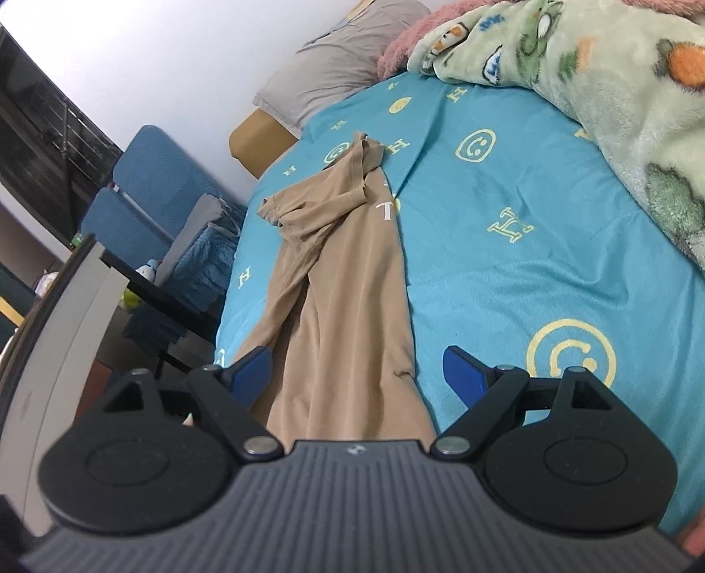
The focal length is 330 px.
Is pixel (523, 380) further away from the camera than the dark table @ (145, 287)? No
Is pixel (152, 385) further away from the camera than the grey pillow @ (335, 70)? No
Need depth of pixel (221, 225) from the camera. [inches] 45.0in
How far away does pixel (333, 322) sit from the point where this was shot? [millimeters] 345mm
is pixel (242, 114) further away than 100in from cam No
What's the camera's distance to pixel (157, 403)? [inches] 2.5in
